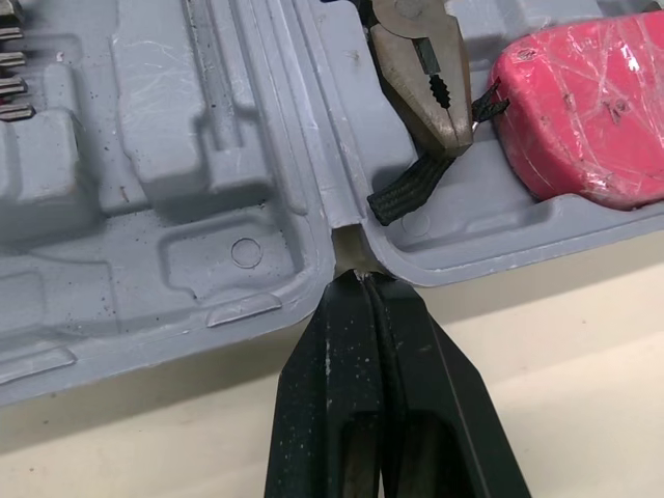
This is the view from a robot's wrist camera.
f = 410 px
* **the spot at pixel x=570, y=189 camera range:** 11 centimetres.
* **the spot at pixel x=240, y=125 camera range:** 10 centimetres.
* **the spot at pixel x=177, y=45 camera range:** 11 centimetres.
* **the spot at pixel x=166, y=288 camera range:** 10 centimetres.
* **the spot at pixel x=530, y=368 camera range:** 11 centimetres.
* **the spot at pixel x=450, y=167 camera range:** 12 centimetres.
